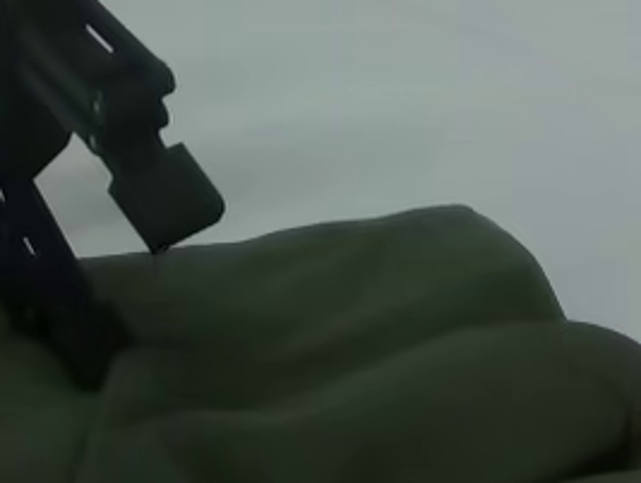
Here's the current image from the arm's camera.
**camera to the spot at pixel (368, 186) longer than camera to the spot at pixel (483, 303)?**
yep

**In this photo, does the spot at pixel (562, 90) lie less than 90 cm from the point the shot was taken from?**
yep

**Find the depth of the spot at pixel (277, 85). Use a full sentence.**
From where the picture was taken, the spot at pixel (277, 85) is about 66.3 cm away.

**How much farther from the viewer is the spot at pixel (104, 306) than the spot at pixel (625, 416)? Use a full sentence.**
Measured from the camera, the spot at pixel (104, 306) sits behind the spot at pixel (625, 416) by 5.1 cm.

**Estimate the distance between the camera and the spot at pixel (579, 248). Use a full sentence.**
Measured from the camera, the spot at pixel (579, 248) is 50.6 cm away.

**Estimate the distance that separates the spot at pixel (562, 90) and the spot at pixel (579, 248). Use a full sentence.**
A string stretched from the spot at pixel (562, 90) to the spot at pixel (579, 248) would measure 16.0 cm.

